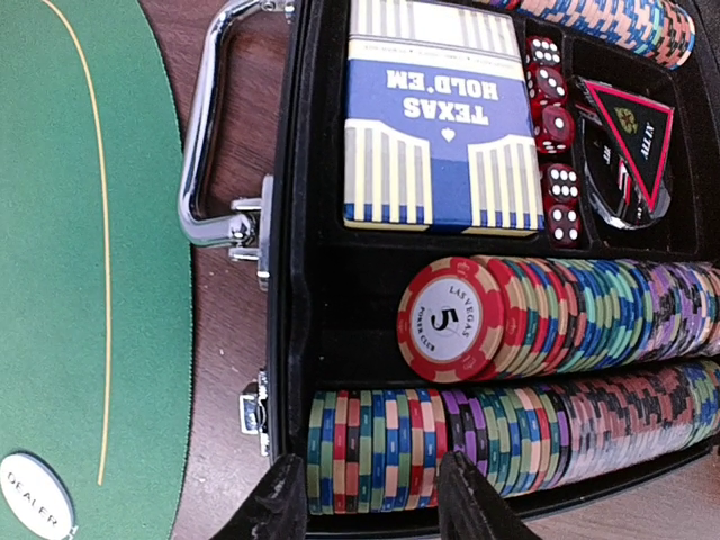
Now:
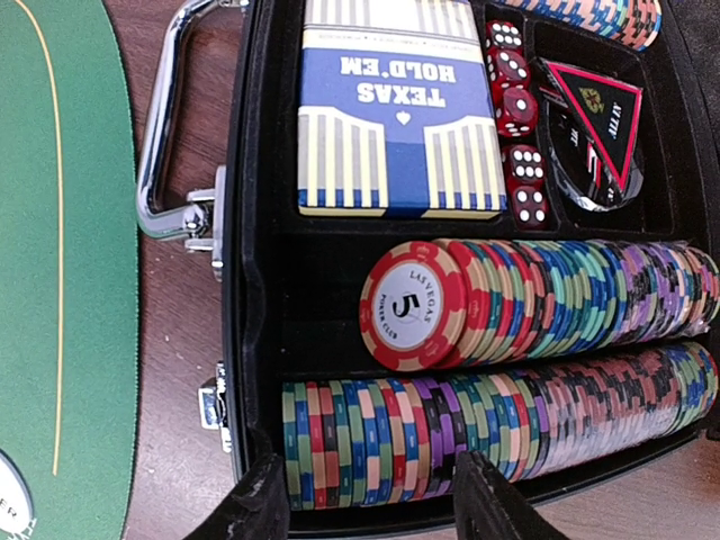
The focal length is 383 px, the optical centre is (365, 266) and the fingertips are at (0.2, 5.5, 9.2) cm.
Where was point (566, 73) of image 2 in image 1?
[602, 92]
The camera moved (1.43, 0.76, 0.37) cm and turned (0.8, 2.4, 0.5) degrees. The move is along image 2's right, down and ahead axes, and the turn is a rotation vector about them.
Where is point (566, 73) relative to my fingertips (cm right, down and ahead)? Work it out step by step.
In image 1: (602, 92)
Lens distortion: noticeable, but triangulation still works here
Without the rotation = (602, 92) rotated by (-0.8, -2.4, -0.5) degrees = (578, 101)
Parallax in y = 101 - 73 = 28 px
Pixels from centre = 101 - 266 = -165 px
Depth = (focal length * move down - pixels from centre * move ahead) / parallax = (383 * 0.76 - (-165) * 0.37) / 28 = (291.08 - (-61.05)) / 28 = 352.13 / 28 = 12.6 cm
Right of the camera ≈ 8.1 cm
Down from the camera ≈ -7.8 cm
From the fingertips = (right, down, depth) - fingertips = (8.1, -7.8, 12.6) - (0.2, 5.5, 9.2) = (7.9, -13.3, 3.4) cm
Would the fingertips close on that exact spot? no
